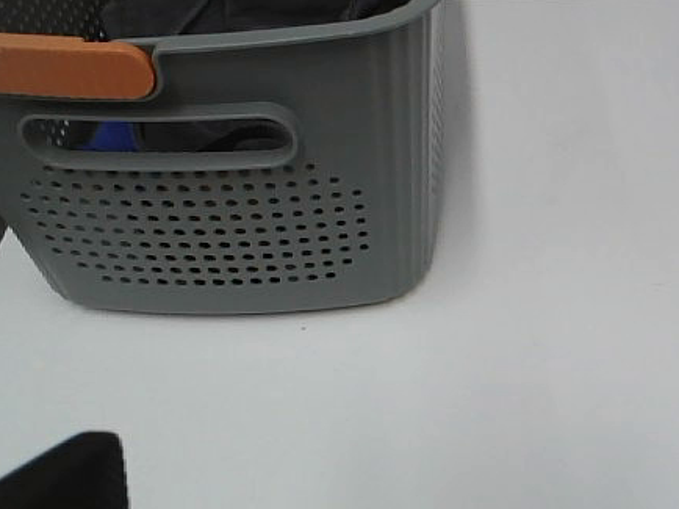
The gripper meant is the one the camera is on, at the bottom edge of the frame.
lens-to-orange handle distance: 30.7 centimetres
finger alignment to the orange handle: 15.2 centimetres to the left, 4.5 centimetres up
